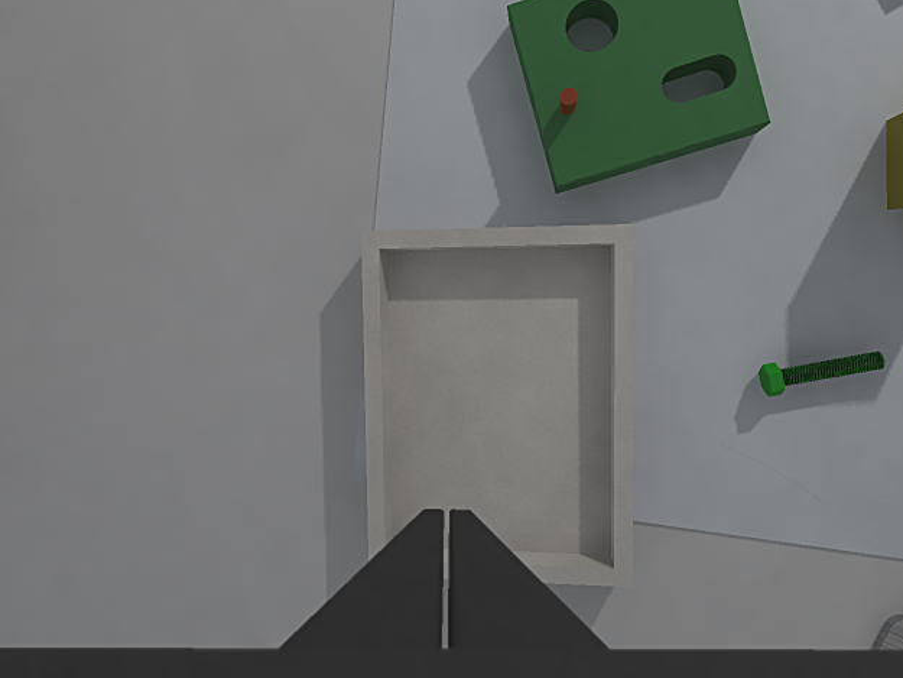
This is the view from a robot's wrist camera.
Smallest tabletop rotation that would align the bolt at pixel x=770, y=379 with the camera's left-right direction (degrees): 12 degrees
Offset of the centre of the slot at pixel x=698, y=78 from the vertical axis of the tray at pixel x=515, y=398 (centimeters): 12.0 cm
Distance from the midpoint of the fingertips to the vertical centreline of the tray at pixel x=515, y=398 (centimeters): 1.2 cm
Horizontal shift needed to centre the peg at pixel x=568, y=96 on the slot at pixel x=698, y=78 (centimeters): 4.0 cm
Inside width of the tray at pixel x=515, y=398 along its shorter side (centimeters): 7.5 cm
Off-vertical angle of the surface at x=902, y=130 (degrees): 0 degrees
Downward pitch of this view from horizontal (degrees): 81 degrees
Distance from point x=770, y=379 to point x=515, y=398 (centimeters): 8.2 cm
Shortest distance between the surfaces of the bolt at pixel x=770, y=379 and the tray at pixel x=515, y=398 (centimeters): 4.2 cm
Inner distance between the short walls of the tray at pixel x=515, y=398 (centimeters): 10.4 cm
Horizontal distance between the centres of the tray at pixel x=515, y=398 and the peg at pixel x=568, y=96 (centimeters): 9.8 cm
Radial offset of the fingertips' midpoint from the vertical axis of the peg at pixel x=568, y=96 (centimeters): 11.0 cm
